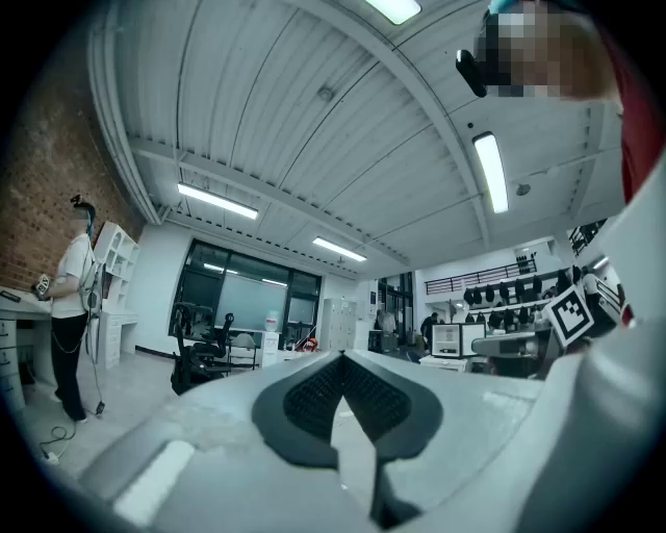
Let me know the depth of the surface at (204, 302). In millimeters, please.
Roughly 2790 millimeters

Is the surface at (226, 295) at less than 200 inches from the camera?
Yes

